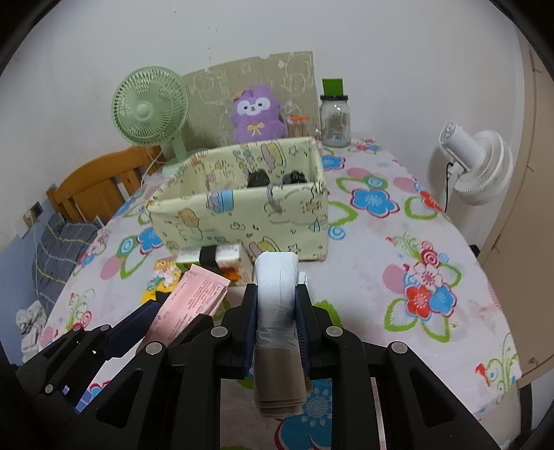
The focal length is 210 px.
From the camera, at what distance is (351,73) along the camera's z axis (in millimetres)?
470

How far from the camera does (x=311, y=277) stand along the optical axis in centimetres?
22.5

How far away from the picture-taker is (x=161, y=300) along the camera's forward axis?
0.648 feet

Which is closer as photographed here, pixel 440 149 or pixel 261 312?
pixel 261 312

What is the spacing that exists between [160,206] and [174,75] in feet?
1.254

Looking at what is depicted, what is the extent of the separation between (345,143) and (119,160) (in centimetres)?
80.4

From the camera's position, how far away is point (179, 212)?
19.6 cm

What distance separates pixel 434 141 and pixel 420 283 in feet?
2.299

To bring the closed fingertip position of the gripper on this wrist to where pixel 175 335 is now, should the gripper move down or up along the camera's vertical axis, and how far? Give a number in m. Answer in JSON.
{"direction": "down", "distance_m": 0.027}

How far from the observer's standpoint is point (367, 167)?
1.317 ft

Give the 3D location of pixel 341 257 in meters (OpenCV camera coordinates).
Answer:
(0.076, 0.024, 0.238)

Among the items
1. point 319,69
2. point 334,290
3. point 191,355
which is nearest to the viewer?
point 191,355

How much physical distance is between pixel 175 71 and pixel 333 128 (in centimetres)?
52.8

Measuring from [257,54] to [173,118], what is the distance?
31.6cm

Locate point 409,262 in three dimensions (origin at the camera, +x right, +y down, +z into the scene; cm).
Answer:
(15.7, 3.0, 21.3)

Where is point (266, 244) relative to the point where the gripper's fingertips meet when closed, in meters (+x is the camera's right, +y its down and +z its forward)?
(-0.011, -0.029, 0.093)

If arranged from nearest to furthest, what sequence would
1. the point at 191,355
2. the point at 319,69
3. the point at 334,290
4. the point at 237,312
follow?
the point at 191,355
the point at 237,312
the point at 334,290
the point at 319,69

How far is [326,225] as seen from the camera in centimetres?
20.3

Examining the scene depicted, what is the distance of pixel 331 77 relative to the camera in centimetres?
48.7

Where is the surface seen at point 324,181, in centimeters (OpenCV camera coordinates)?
(4.3, -4.9, 17.9)

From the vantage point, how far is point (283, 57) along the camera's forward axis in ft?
1.491

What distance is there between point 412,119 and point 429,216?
508mm

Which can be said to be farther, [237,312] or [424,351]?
[424,351]

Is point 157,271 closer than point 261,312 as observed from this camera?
No

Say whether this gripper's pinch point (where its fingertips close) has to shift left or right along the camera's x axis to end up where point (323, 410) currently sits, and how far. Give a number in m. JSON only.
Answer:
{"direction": "right", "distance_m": 0.036}

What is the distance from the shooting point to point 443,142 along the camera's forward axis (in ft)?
1.510

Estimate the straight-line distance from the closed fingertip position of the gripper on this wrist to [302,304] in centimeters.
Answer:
3.3
